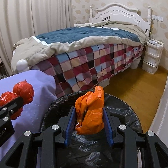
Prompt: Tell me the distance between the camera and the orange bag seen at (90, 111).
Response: 4.4 inches.

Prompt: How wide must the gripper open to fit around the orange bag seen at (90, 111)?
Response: 1.3 inches.

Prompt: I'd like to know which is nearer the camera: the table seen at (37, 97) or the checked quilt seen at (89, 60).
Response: The table.

